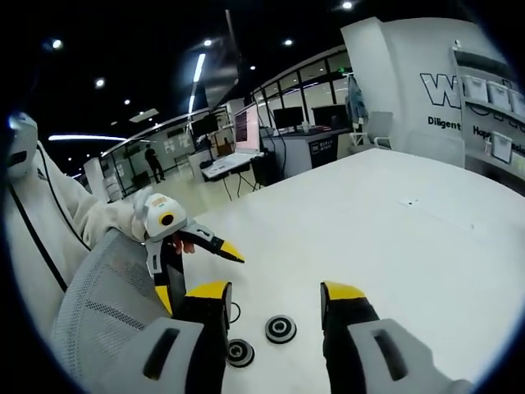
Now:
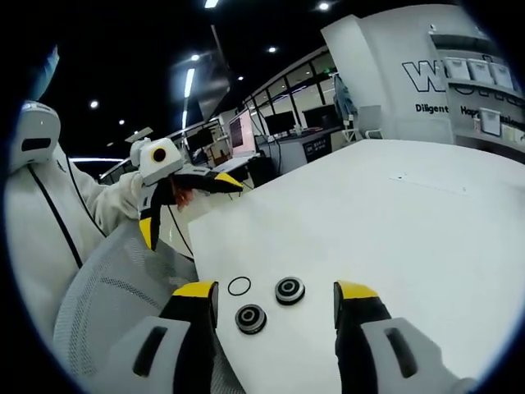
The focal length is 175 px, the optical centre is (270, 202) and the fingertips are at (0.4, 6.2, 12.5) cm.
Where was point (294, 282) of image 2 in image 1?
[286, 322]
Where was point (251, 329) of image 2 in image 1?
[239, 364]
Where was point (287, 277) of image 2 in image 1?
[278, 316]
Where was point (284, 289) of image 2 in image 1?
[274, 329]
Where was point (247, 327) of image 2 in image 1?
[234, 362]
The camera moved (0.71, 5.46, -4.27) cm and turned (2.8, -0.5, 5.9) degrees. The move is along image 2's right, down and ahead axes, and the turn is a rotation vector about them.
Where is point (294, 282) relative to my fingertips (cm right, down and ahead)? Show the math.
Same point in image 1: (286, 322)
Lens distortion: too large to triangulate
Estimated depth ≈ 22.9 cm
Right of the camera ≈ 3.4 cm
Down from the camera ≈ 11.5 cm
From the fingertips = (right, down, depth) − fingertips = (3.4, 11.5, 22.9) − (0.4, 6.2, 12.5) = (3.0, 5.3, 10.4) cm
Is that point where the fingertips would close? no
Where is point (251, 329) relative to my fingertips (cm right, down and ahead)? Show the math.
Same point in image 1: (239, 364)
Lens distortion: too large to triangulate
Estimated depth ≈ 17.9 cm
Right of the camera ≈ -2.4 cm
Down from the camera ≈ 16.3 cm
From the fingertips = (right, down, depth) − fingertips = (-2.4, 16.3, 17.9) − (0.4, 6.2, 12.5) = (-2.8, 10.1, 5.4) cm
Is that point where the fingertips would close? no
